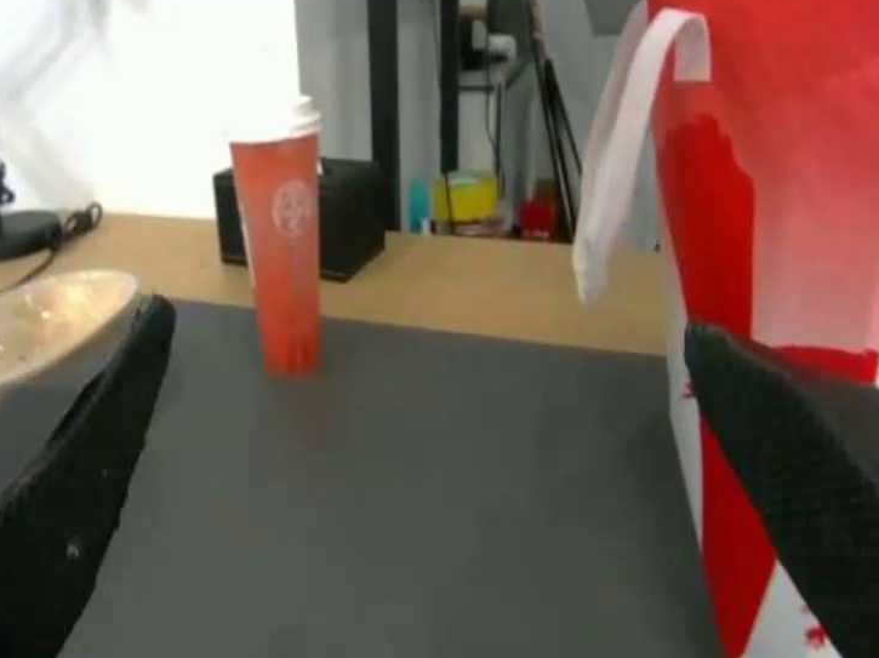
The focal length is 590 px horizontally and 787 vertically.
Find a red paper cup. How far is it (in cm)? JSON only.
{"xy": [278, 252], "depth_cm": 52.5}
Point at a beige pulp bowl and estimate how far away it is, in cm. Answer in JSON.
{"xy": [15, 332], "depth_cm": 56.2}
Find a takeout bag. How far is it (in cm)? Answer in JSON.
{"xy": [809, 161], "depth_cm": 21.7}
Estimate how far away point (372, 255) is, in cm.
81.6
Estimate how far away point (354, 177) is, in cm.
75.9
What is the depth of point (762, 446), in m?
0.097
